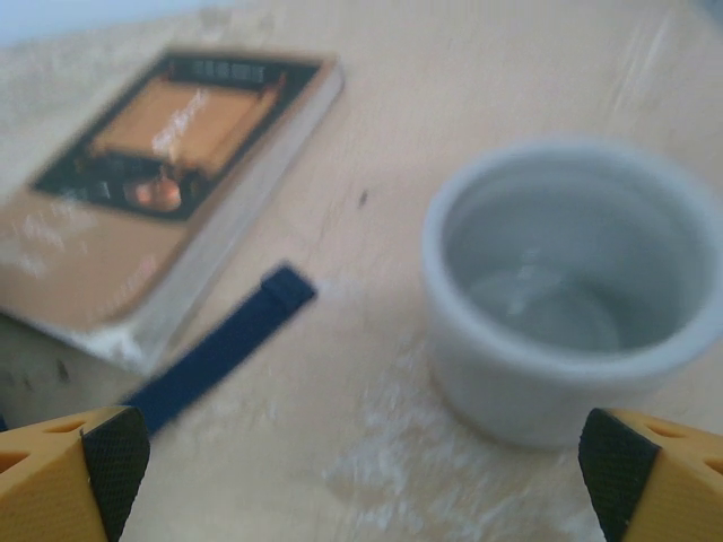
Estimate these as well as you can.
Q: Still short of the book @ x=170, y=147 after the jaws advance 100 mm straight ahead? Return JSON.
A: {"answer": true}
Q: To center the gripper on the book @ x=170, y=147, go left or right? Return JSON.
A: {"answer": "left"}
